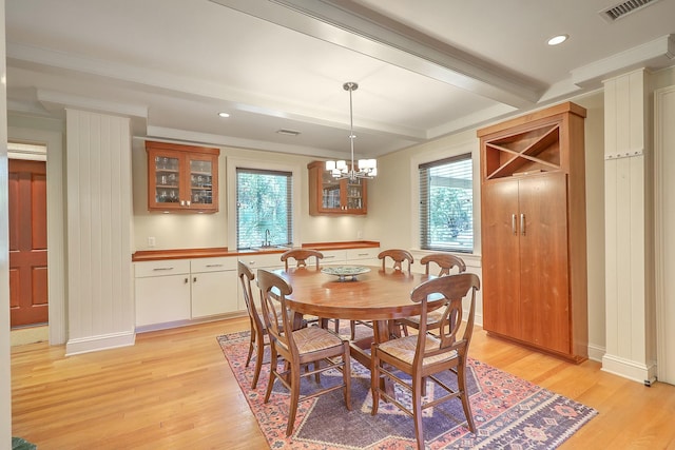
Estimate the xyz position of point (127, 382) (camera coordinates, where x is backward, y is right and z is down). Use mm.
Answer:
(-2547, -1720, 1285)

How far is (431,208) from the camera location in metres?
4.49

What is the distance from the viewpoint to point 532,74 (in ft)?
8.93

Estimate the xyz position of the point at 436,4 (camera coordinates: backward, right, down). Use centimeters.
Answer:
(-184, 58, -130)

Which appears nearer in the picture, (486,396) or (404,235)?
(486,396)

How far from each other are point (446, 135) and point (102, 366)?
14.9ft

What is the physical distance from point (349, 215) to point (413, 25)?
3.63 meters

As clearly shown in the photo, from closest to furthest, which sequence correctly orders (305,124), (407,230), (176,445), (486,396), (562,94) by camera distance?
1. (176,445)
2. (486,396)
3. (562,94)
4. (305,124)
5. (407,230)

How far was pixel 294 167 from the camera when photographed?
16.4ft

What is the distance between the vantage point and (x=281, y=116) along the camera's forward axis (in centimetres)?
330

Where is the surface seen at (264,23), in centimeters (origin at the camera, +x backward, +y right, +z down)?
(-199, -47, -129)

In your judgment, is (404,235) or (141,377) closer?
(141,377)

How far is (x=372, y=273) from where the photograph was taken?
9.71 feet

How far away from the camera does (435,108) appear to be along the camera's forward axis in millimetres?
3506

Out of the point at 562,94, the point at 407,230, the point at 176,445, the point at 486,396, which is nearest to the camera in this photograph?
the point at 176,445

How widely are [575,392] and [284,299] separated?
2.25 m

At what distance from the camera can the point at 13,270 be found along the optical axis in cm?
395

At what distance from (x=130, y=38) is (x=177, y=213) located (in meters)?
2.49

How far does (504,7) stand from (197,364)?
11.8ft

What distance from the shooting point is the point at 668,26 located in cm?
207

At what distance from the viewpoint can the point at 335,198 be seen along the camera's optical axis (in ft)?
16.9

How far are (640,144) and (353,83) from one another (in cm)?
234
